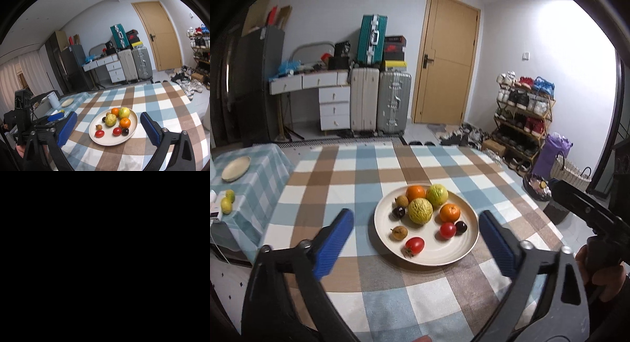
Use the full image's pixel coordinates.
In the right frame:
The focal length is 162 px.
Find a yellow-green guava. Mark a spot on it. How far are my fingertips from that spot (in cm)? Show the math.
Where the fingertips would meet: pixel (415, 206), depth ≈ 13.1 cm
Yellow-green guava: pixel (437, 195), depth ≈ 37.4 cm
Forward = object depth - fingertip depth = 37.4 - 13.1 = 24.3 cm
Right of the fingertips ≈ 5.1 cm
Down from the fingertips ≈ 3.6 cm
Total distance = √(forward² + right² + down²) = √(24.3² + 5.1² + 3.6²) = 25.1 cm
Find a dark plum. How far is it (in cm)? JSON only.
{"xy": [460, 227], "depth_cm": 32.6}
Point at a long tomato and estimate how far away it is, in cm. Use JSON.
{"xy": [414, 244], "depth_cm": 27.0}
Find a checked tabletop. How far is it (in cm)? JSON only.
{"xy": [357, 181], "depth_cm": 44.9}
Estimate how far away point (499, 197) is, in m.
0.47
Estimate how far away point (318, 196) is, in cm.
36.7
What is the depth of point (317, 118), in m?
2.13
